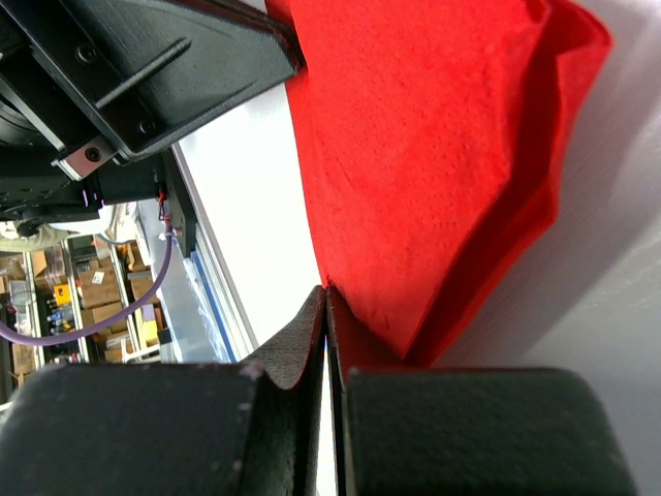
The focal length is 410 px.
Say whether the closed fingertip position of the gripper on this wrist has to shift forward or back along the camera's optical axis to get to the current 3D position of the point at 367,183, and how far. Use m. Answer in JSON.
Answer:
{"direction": "back", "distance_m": 0.041}

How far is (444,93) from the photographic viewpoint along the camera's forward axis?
8.1 centimetres

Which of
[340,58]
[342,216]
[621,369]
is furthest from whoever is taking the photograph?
[342,216]

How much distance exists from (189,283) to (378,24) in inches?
15.88

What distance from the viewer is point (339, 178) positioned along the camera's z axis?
119 mm

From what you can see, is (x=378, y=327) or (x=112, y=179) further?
(x=112, y=179)

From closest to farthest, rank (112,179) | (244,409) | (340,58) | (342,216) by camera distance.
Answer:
(244,409)
(340,58)
(342,216)
(112,179)

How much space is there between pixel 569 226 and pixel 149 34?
13.5cm

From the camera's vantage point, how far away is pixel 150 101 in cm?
15.5

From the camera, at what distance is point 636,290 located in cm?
6.4

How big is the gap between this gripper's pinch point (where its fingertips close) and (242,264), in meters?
0.126

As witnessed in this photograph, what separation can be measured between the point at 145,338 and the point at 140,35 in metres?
4.093

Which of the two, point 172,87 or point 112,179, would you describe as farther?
point 112,179

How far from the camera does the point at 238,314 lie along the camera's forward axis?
0.298 metres

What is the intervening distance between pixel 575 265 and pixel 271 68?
0.320ft

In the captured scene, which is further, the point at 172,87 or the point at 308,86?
the point at 172,87

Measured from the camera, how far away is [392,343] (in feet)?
0.376

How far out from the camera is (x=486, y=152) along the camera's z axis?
0.250ft

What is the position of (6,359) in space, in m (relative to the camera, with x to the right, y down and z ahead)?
(-2.696, 0.923, 3.316)

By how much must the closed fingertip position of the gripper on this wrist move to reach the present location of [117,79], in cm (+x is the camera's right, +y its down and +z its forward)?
(-7.7, -8.1, 0.0)

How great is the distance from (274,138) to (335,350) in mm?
114

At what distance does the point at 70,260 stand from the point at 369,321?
4.567 metres

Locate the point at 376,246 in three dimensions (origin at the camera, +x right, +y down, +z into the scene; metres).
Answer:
(0.012, 0.000, 0.112)

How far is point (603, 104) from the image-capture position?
6.2 centimetres

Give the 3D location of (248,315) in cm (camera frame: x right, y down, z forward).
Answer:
(-5.7, 4.6, 27.5)

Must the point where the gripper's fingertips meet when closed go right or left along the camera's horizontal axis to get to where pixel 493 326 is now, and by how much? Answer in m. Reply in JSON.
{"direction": "right", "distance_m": 0.039}

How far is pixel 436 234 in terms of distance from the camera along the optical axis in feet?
0.302
